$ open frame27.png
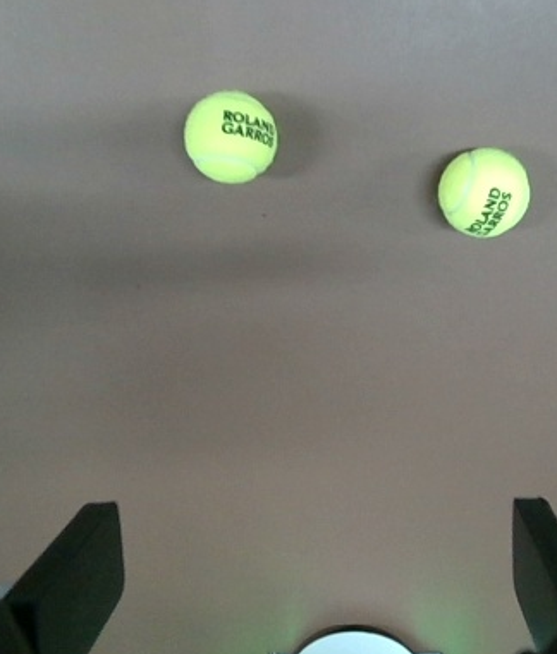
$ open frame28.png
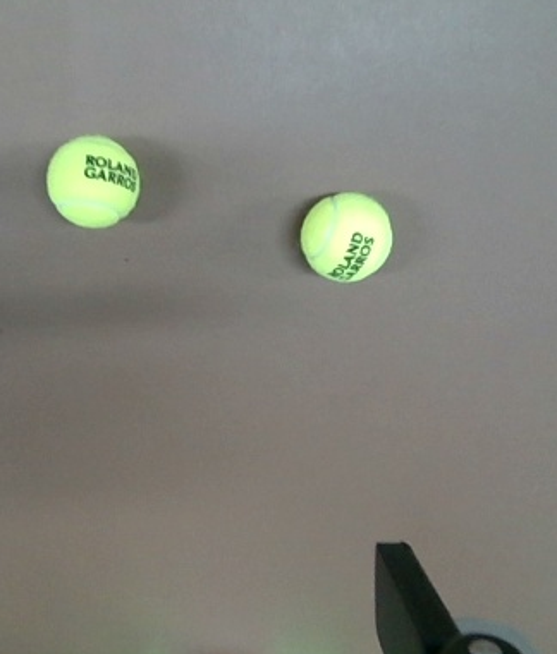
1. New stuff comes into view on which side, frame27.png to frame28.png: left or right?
right
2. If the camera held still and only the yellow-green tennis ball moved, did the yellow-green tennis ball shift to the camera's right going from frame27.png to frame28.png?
no
